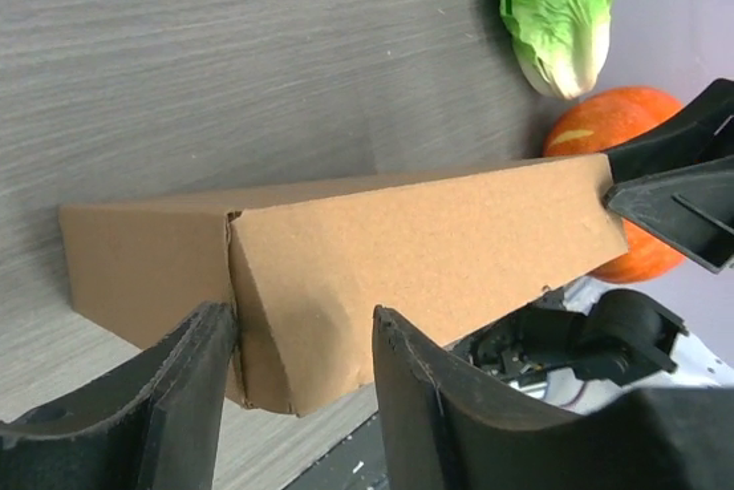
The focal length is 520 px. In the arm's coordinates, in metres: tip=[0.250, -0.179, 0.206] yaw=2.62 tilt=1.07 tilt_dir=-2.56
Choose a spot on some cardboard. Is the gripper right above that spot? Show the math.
Cardboard: at (455, 250)
Where the gripper would land: (293, 310)
Gap right in the image ~ 0.081 m
Gap up in the image ~ 0.018 m
Image right, in the arm's axes = (cos(yaw), sin(yaw)) = (cos(2.62), sin(2.62)) = (-0.867, 0.498)
Image up, in the arm's axes = (-sin(yaw), cos(yaw)) = (-0.498, -0.867)
Move = gap right * image right + gap up * image up = 0.081 * (-0.867, 0.498) + 0.018 * (-0.498, -0.867) = (-0.079, 0.025) m
New position = tip + move = (0.250, -0.179) + (-0.079, 0.025) = (0.171, -0.154) m
Length of the move = sqrt((-0.079)**2 + 0.025**2) = 0.083 m
Lined up (within 0.02 m)? 0.083 >= 0.02, so no
